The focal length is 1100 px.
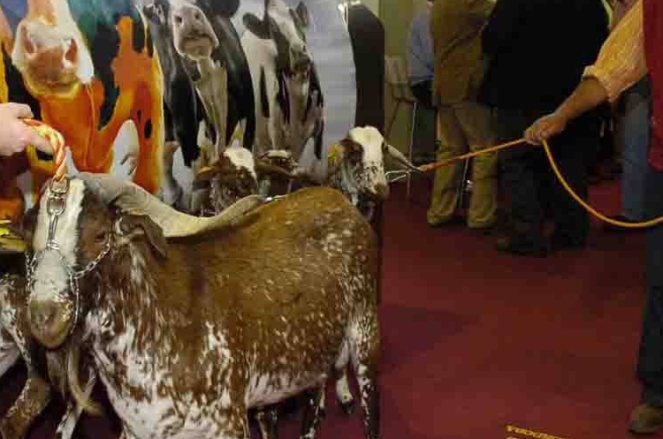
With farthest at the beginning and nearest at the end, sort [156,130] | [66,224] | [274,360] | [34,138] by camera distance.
[156,130], [274,360], [66,224], [34,138]

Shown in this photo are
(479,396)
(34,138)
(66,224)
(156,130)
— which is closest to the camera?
(34,138)

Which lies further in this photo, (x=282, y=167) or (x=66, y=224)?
(x=282, y=167)

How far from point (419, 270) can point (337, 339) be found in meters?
3.54

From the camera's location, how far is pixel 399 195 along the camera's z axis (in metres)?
9.37

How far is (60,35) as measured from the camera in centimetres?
344

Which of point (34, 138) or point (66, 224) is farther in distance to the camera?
point (66, 224)

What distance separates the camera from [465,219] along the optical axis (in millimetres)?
8487

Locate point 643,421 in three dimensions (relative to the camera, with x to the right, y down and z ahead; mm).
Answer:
(1139, 741, 4187)

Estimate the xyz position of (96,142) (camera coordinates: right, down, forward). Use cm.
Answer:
(-77, -25, 356)

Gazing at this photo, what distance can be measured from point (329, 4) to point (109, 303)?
2675 mm

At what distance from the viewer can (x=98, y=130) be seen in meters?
3.57

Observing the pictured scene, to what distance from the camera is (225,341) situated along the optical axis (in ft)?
9.51

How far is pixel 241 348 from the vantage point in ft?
9.70

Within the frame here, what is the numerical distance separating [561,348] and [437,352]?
0.59 meters

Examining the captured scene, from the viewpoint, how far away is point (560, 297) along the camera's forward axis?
6.24 m

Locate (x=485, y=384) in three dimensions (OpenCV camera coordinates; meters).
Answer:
(0.65, 0.70, 4.76)

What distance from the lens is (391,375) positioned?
16.0ft

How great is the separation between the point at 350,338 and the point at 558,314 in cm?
260

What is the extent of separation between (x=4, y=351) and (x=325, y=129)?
6.34 feet

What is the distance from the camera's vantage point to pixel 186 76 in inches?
156

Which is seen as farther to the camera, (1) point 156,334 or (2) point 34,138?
(1) point 156,334

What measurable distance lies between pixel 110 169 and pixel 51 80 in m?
0.41
